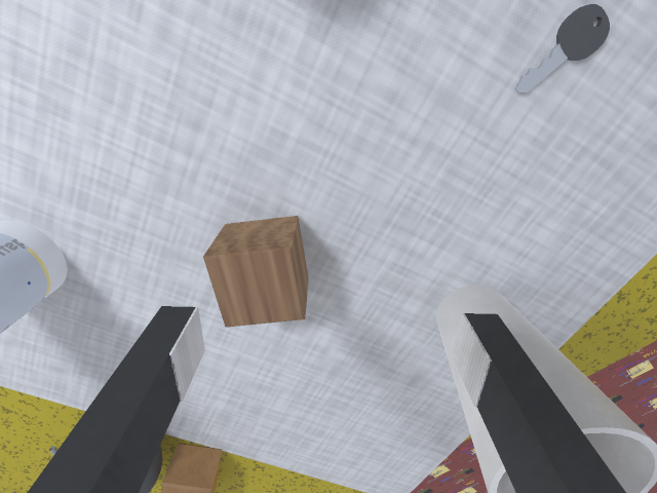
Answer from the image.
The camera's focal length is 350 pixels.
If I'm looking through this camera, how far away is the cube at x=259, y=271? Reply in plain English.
Roughly 16.9cm.
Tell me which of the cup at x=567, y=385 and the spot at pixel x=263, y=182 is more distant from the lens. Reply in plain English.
The spot at pixel x=263, y=182 is more distant.
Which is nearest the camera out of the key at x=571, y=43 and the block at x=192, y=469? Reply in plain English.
The key is closer to the camera.
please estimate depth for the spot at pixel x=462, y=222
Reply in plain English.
Close to 20.5cm.
